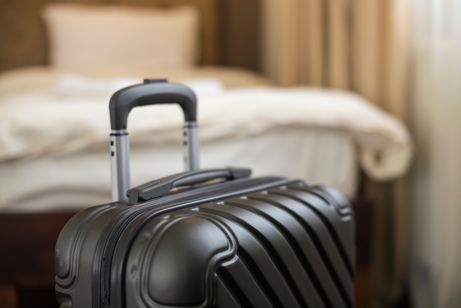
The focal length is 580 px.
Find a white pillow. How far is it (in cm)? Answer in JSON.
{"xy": [121, 37], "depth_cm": 265.0}
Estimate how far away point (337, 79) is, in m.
1.97
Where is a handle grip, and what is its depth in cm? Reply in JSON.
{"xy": [181, 181], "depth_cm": 85.2}
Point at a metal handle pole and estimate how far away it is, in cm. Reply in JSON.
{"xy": [120, 164], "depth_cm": 81.3}
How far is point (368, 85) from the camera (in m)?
1.80
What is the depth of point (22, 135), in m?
1.15
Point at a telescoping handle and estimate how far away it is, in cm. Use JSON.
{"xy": [143, 99], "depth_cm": 83.3}
